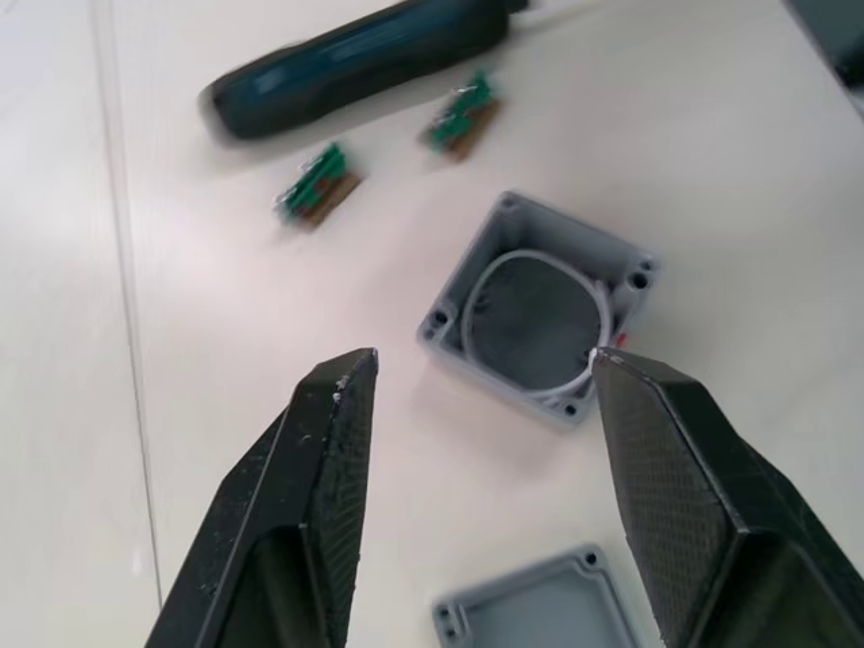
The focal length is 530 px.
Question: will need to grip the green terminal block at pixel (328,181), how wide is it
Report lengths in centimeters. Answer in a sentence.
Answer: The width across the green terminal block at pixel (328,181) works out to 2.3 centimeters.

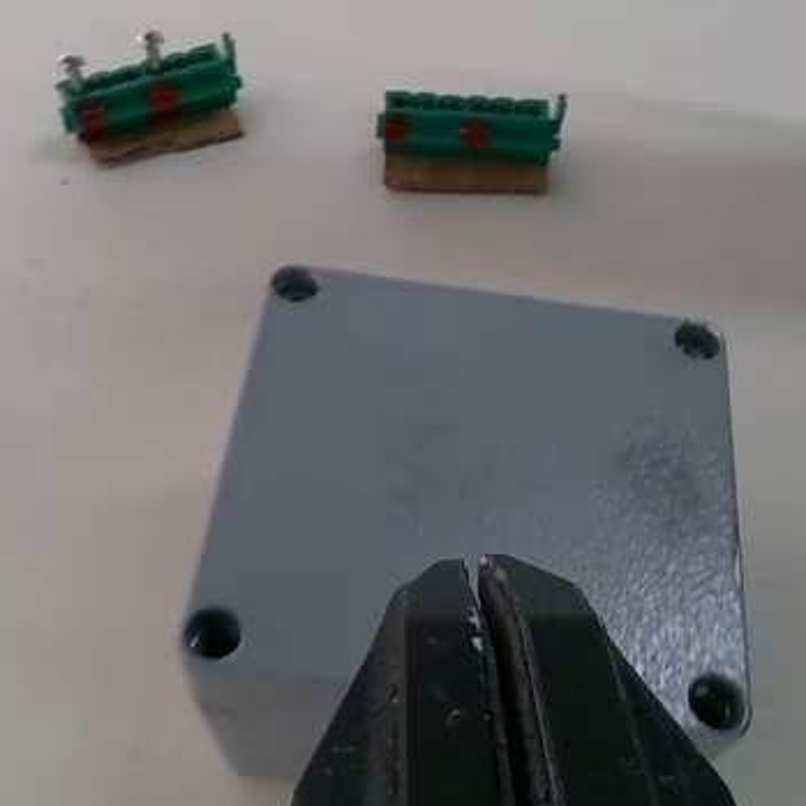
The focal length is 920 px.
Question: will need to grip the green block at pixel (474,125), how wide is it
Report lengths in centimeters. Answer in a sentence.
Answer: The width across the green block at pixel (474,125) works out to 1.5 centimeters.

